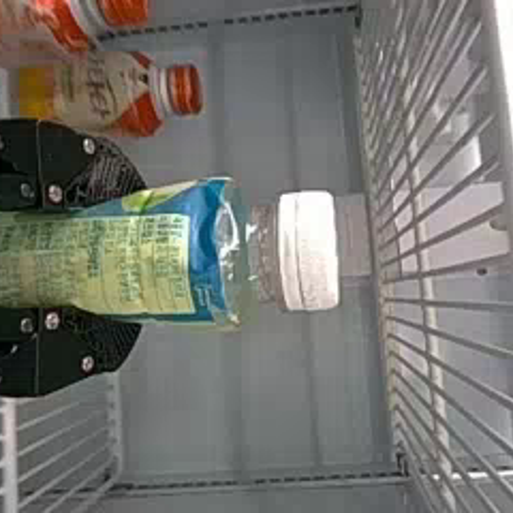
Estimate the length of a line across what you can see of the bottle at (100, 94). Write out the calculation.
Physical size ≈ 13.1 cm
Endpoints: (18, 94), (201, 94)
Size in the image = 201 − 18 = 183 px
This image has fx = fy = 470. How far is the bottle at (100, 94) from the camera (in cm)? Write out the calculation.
Depth = focal length × physical size / size in the image = 470 × 13.1 / 183 = 33.6 cm
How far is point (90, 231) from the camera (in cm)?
14.3
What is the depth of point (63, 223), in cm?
14.6
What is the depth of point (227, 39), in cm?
50.0
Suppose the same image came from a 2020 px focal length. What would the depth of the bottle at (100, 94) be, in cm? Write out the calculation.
Depth = focal length × physical size / size in the image = 2020 × 13.1 / 183 = 144.6 cm
